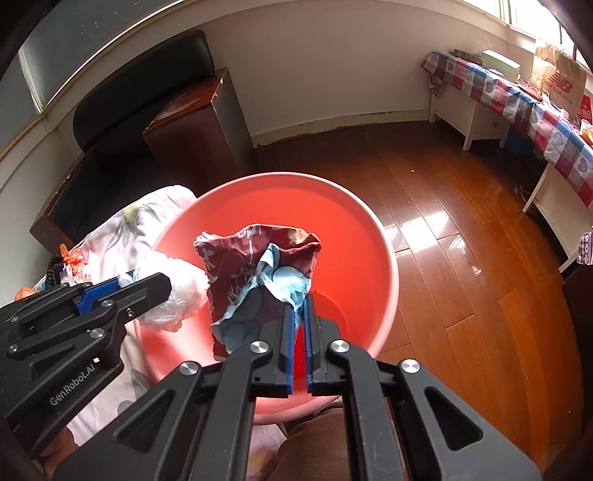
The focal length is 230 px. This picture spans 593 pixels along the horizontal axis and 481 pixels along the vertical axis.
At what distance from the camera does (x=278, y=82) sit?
966 mm

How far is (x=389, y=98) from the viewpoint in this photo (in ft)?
3.600

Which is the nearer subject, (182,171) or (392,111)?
(182,171)

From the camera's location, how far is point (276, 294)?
0.113m

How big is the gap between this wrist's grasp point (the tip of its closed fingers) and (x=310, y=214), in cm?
13.1

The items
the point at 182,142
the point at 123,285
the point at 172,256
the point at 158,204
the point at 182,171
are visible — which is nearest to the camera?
the point at 123,285

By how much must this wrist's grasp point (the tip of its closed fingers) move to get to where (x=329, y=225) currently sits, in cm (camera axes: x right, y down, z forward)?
(3.2, -5.5, 10.1)

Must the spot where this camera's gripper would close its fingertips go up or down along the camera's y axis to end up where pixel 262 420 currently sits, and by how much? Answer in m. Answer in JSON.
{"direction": "down", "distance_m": 0.064}

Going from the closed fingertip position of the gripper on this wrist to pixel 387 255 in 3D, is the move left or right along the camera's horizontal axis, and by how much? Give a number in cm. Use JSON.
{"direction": "right", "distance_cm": 6.1}

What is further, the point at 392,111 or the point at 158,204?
the point at 392,111

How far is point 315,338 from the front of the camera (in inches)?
3.38

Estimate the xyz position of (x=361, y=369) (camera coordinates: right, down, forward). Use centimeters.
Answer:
(2.1, 4.1, 6.5)

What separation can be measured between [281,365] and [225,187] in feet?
0.649

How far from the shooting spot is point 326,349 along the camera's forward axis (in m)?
0.080

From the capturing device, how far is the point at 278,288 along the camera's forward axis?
0.115 m

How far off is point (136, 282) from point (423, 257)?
0.772m

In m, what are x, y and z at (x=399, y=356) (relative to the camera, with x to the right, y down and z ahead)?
(0.278, 0.308, 0.523)

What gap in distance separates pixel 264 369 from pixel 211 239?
7.8 cm

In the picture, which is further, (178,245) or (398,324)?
(398,324)

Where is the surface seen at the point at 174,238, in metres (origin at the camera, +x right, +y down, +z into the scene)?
(-0.128, -0.005, 0.214)

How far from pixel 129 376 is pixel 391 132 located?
4.823ft

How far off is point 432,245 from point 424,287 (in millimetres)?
168

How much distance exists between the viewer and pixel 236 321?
12.3 centimetres

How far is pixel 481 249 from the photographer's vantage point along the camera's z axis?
643 millimetres

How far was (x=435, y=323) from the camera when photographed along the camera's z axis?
0.548 metres

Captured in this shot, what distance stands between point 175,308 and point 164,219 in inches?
8.60

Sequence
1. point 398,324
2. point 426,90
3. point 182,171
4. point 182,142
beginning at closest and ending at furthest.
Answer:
point 182,142
point 182,171
point 398,324
point 426,90
